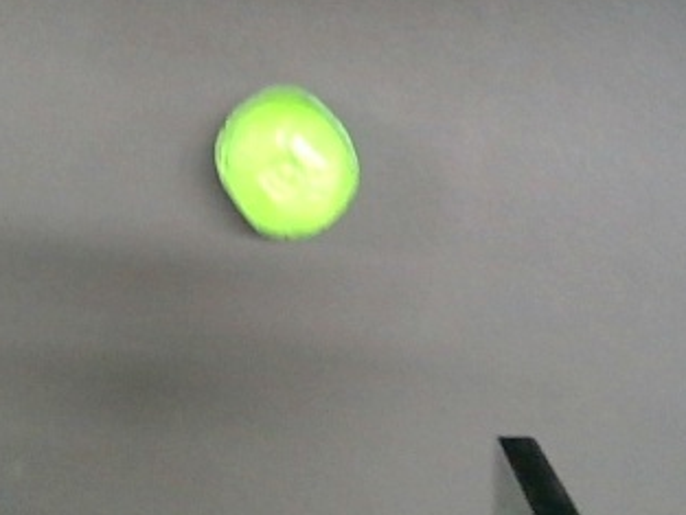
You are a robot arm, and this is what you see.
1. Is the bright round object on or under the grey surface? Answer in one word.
On
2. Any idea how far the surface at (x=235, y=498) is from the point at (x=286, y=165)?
21.0 cm
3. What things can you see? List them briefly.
Round lime-green object, grey surface, dark gripper-like tip
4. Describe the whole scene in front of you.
A bright lime-green, roundish, shiny object sits on a plain grey surface, in the upper left part of the view. A dark, narrow piece, probably part of your gripper, pokes in at the bottom right. The image is slightly blurry, with soft shadows across the surface.
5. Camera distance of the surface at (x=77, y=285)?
46.1 cm
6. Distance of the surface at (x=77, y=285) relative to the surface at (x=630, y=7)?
33.4 cm
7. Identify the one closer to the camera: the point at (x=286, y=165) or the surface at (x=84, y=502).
The point at (x=286, y=165)
